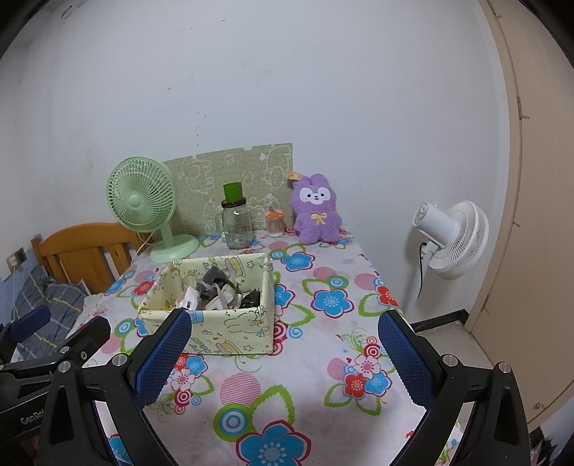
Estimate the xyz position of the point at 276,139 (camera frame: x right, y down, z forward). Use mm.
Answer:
(-32, -297, 676)

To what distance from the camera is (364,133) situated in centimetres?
67.5

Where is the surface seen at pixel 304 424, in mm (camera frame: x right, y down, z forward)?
(22, 228, 200)

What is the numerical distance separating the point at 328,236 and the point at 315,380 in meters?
0.429

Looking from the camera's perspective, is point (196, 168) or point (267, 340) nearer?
point (267, 340)

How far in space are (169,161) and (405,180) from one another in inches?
32.81

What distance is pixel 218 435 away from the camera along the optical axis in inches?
7.24

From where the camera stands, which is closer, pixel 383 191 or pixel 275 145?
pixel 275 145

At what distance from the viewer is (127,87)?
0.540 meters

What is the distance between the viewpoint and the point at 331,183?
73.8cm

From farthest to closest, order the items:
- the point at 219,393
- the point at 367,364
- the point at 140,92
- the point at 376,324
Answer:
the point at 140,92
the point at 376,324
the point at 367,364
the point at 219,393

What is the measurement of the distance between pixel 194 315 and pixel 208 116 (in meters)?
0.619

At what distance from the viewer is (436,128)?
66.0 centimetres

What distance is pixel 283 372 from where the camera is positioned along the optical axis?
278mm

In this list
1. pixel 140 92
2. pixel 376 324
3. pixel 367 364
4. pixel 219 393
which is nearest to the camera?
pixel 219 393

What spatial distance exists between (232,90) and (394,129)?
0.553 meters

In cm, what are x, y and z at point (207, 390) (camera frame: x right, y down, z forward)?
(-11.2, 21.9, 24.8)

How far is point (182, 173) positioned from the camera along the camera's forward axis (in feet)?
2.287

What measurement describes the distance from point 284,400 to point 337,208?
0.641m

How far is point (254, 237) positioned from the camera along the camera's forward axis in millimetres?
720

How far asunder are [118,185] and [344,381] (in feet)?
2.132

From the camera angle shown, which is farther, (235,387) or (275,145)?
(275,145)

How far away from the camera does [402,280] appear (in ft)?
2.976
